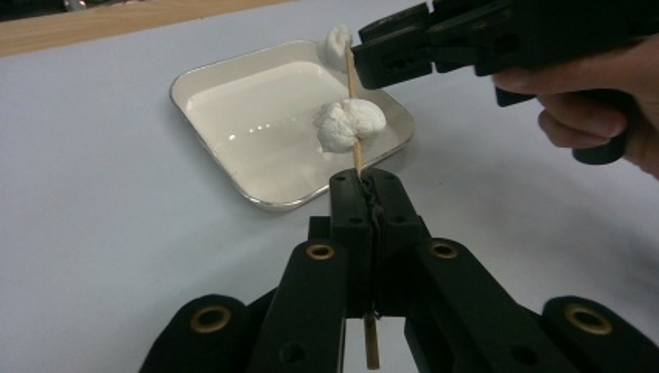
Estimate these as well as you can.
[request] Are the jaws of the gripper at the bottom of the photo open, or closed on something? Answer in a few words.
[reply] Closed on a thin stick
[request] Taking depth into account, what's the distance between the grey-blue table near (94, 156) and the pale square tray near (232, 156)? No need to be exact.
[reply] Roughly 9 cm
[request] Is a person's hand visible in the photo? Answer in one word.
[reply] Yes
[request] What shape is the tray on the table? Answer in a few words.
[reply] Square with rounded corners
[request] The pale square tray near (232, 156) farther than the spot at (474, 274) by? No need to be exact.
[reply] Roughly 18 cm
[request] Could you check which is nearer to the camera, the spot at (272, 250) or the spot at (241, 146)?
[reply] The spot at (272, 250)
